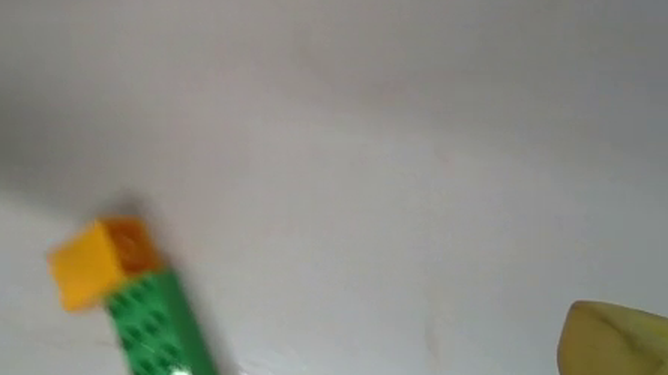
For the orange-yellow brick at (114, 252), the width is 3.1 cm.
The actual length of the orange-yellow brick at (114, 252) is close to 4.7 cm.
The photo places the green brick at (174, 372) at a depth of 26.0 cm.
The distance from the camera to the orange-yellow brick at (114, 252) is 27.1 cm.
